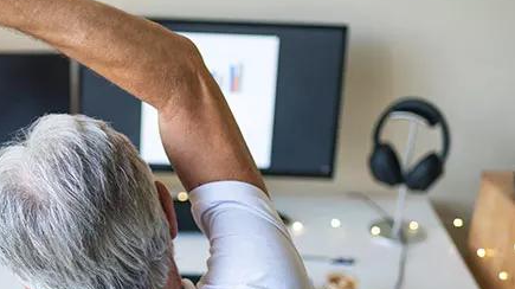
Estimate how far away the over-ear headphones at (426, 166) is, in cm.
186.2
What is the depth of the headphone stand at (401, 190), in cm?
199.9
